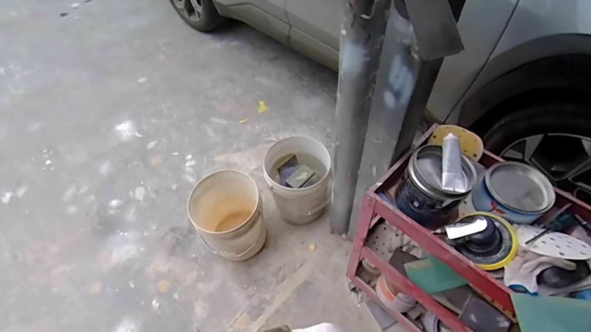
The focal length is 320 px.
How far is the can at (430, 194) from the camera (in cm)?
81.6
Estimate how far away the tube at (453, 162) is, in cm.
76.0
